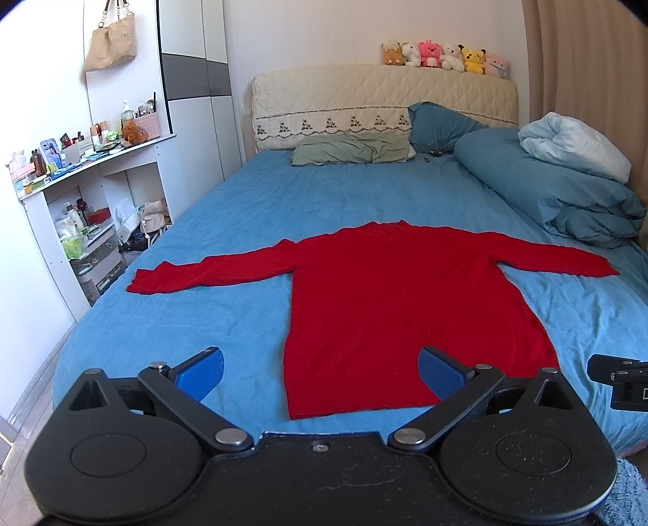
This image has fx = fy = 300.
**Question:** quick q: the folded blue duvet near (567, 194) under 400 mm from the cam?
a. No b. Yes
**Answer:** a.

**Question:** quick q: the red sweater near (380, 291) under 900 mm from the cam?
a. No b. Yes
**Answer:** b.

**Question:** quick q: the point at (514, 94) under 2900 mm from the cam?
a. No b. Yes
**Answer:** b.

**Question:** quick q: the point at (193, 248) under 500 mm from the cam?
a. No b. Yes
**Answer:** a.

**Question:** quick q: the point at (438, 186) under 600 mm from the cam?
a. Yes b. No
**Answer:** b.

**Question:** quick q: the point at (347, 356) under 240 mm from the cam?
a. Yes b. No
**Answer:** b.

